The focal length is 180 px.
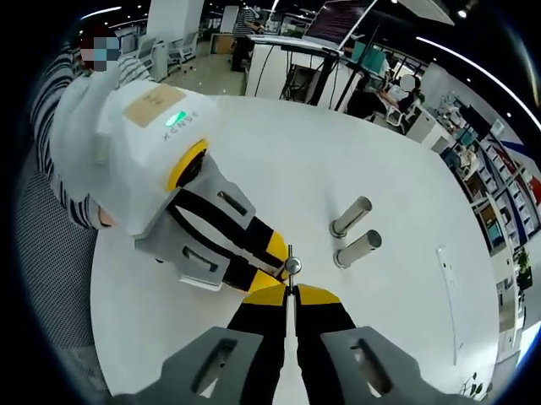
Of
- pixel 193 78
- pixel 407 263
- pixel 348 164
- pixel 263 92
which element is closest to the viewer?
pixel 407 263

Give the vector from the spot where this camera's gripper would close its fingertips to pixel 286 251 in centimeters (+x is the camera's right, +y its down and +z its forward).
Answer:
(0.0, -2.3, 2.6)

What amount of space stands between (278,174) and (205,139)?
0.20 m

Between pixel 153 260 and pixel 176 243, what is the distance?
9.6cm

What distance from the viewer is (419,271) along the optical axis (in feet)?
0.73

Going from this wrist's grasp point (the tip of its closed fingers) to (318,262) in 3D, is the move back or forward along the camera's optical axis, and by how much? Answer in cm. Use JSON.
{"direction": "forward", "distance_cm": 7.1}

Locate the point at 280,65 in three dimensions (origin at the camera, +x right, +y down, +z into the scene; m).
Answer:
(-0.016, -1.428, 1.397)

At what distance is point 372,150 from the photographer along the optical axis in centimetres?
38.2

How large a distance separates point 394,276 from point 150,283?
308mm

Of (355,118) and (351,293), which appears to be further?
(355,118)

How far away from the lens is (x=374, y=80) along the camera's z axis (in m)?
2.02

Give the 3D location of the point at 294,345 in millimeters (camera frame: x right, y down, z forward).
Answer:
(13, 139, 138)

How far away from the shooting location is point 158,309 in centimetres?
12.4

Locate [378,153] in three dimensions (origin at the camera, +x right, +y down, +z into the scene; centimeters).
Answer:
(23.7, -12.9, 38.2)

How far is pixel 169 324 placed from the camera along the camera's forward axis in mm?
119

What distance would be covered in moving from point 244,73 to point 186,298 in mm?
3469

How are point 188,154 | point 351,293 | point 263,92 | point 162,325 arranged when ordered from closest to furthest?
point 188,154, point 162,325, point 351,293, point 263,92

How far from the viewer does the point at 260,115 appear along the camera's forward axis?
1.131 feet

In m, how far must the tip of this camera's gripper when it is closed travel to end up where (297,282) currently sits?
0.06

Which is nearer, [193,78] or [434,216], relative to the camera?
[434,216]

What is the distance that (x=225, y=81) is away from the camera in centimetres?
215.8

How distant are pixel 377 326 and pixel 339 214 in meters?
0.17

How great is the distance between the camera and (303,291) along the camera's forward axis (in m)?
0.10

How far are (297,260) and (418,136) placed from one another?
350.6cm

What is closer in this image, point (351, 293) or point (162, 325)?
point (162, 325)

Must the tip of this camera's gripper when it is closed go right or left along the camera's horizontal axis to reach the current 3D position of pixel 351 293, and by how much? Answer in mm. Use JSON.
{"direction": "right", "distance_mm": 78}

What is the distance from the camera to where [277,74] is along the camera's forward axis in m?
1.48
